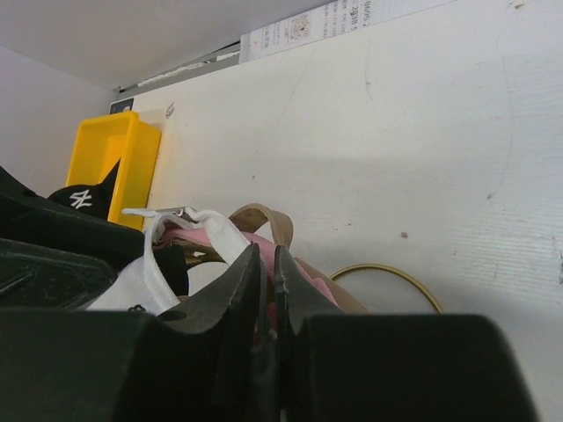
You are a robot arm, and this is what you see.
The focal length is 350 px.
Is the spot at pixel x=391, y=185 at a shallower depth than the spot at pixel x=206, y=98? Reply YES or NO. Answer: YES
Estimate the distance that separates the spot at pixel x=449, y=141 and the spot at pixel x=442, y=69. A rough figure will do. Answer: Looks like 0.07 m.
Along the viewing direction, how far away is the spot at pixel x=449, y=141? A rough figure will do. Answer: 0.29 m from the camera.
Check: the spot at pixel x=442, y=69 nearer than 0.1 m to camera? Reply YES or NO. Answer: NO
